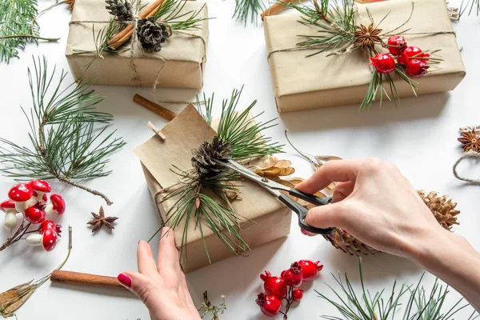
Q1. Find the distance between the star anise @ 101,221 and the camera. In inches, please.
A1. 31.4 in

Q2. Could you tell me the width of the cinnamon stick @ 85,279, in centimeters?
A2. 1.1 cm

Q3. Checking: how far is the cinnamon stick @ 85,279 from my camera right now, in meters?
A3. 0.773 m

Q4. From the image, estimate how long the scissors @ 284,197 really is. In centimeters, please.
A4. 12.2 cm

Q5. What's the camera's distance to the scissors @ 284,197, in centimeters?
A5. 71.4 cm

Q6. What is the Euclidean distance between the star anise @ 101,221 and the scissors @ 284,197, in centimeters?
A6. 19.9 cm

